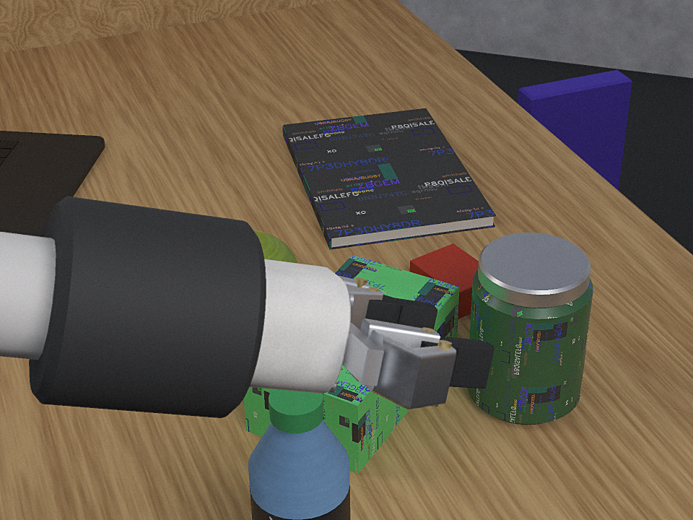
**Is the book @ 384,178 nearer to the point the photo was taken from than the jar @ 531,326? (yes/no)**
no

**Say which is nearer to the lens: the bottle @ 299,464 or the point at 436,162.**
The bottle @ 299,464 is in front.

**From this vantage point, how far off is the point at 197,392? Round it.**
Roughly 40 cm.

